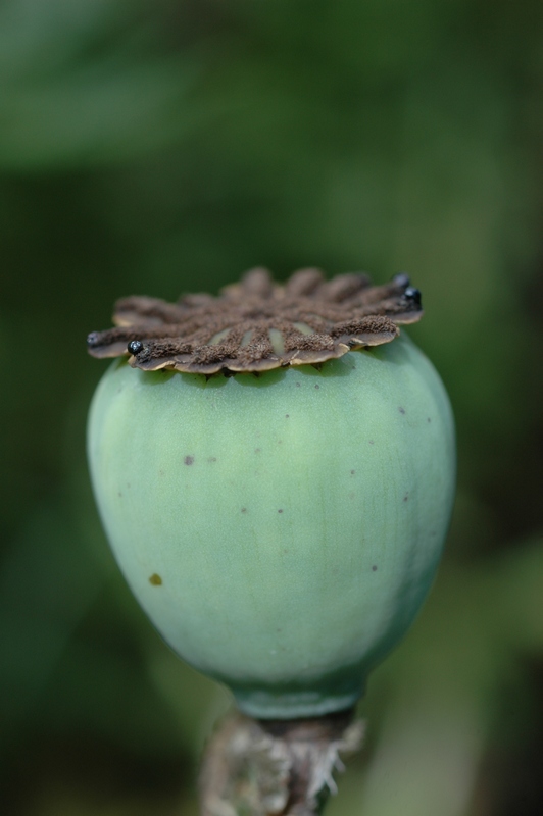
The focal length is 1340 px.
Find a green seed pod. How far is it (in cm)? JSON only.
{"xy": [276, 491], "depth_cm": 13.1}
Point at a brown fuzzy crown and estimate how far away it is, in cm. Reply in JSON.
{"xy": [258, 323], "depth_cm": 14.2}
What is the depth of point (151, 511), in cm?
13.6
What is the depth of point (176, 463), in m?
0.13
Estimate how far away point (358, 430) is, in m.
0.13
